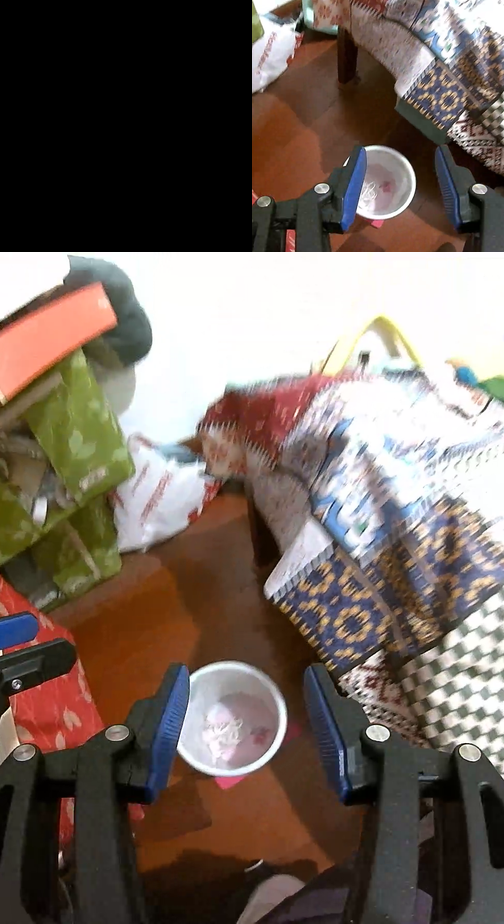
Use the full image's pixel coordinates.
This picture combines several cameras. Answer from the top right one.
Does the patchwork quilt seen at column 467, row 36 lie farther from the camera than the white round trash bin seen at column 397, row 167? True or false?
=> False.
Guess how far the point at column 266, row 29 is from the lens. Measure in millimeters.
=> 588 millimeters.
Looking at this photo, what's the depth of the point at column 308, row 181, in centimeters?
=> 63.0 centimeters.
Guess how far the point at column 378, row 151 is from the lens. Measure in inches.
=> 20.5 inches.
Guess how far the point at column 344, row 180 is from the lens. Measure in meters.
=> 0.092 meters.
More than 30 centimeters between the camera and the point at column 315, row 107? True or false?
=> True.
